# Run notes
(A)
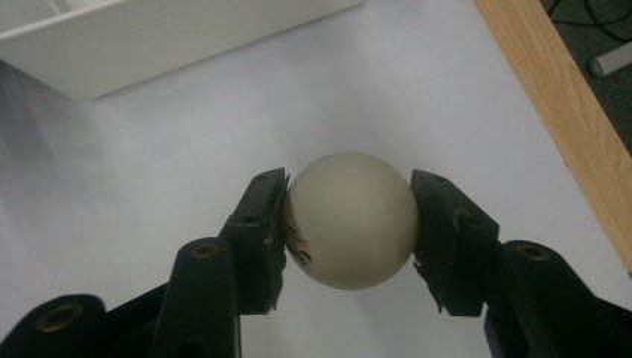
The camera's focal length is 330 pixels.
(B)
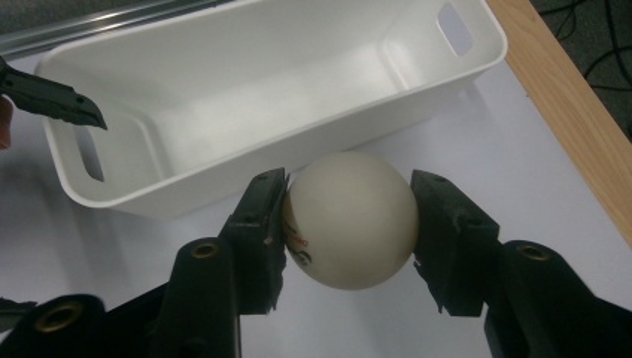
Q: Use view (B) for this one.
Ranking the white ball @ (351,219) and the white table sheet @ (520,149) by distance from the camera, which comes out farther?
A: The white table sheet
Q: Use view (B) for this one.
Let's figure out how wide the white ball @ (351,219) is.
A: 3.5 cm
